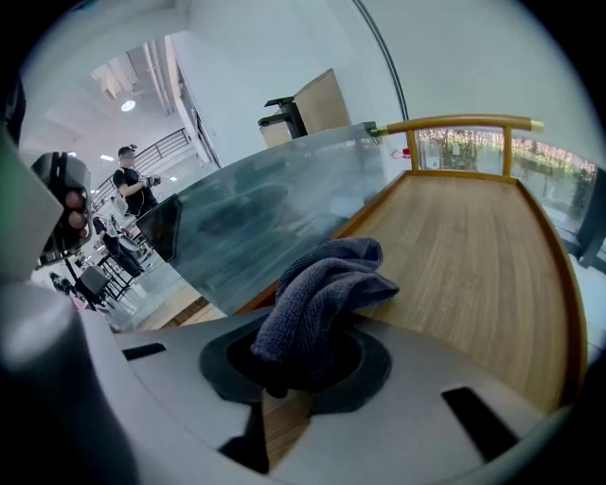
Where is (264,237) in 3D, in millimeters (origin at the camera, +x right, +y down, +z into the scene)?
(-54, 0, 210)

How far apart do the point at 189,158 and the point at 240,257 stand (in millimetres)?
6697

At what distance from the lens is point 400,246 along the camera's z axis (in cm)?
15.2

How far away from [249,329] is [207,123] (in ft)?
8.457

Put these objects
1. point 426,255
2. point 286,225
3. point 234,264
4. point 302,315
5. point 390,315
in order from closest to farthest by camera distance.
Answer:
point 302,315, point 390,315, point 426,255, point 234,264, point 286,225

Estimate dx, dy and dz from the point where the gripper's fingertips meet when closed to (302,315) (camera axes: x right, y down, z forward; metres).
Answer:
(0.008, -0.008, -0.031)

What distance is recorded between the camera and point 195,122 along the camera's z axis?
130.32 inches

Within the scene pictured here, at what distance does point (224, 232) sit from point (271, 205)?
0.075m

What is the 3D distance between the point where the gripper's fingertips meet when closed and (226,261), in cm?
12.6

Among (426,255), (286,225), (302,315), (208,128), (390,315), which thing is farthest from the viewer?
(208,128)

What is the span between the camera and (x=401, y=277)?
0.122m

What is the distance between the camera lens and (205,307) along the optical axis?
3.321 ft

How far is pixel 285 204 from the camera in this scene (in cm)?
21.5

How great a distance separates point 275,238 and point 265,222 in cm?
3.1

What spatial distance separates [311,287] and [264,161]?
17.2 cm

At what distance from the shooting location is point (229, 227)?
17.6cm

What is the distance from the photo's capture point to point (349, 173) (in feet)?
0.917

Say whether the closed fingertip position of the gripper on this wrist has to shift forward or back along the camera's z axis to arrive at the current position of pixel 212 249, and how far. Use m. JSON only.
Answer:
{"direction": "forward", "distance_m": 0.064}

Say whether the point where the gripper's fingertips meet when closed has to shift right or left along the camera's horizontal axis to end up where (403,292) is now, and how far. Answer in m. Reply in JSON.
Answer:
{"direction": "right", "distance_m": 0.101}

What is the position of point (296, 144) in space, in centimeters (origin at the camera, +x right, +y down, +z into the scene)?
(-0.6, -14.2, 19.6)

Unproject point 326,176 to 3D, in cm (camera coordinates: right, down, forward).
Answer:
(4.7, -11.0, 24.6)

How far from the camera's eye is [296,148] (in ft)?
0.649

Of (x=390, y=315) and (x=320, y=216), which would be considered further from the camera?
(x=320, y=216)

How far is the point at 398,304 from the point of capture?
104mm

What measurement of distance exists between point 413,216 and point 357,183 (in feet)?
0.515

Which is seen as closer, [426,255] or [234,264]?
[426,255]

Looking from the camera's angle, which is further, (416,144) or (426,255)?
(416,144)
